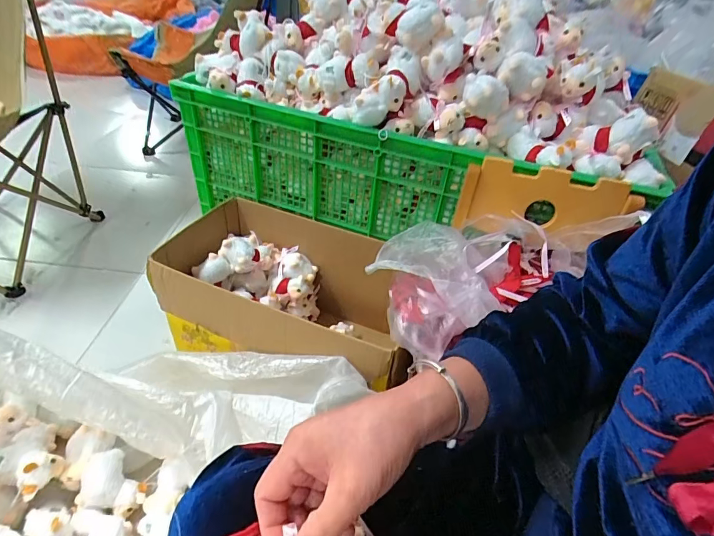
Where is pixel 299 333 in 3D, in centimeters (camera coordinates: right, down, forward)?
(-10.3, 11.7, 71.2)

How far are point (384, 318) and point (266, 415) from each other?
1.595ft

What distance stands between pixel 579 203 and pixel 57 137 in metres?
1.33

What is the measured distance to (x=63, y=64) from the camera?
208.2 cm

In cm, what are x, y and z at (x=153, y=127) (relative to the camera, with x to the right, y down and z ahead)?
(-99.9, -69.0, 195.9)

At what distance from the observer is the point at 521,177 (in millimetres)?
675

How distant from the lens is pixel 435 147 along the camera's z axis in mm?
748

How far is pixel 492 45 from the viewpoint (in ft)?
2.34

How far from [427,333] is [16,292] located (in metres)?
1.07

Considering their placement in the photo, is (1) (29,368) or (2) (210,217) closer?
(1) (29,368)

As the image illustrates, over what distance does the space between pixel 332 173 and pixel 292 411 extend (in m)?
0.49

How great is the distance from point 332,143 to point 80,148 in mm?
1956

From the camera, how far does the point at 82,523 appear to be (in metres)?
0.64

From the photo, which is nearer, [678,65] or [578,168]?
[578,168]

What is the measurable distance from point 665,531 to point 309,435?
0.670 ft

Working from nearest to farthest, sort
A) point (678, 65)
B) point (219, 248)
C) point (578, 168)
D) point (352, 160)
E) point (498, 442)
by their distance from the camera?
point (498, 442) → point (578, 168) → point (352, 160) → point (219, 248) → point (678, 65)

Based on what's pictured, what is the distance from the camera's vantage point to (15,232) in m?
1.32

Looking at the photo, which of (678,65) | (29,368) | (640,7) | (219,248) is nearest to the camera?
(29,368)

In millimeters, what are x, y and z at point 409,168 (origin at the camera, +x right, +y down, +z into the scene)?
(103, -195, 783)

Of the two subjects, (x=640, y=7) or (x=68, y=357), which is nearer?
(x=68, y=357)

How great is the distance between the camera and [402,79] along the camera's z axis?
0.73m

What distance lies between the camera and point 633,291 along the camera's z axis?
1.020 feet

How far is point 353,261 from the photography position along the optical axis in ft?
3.12
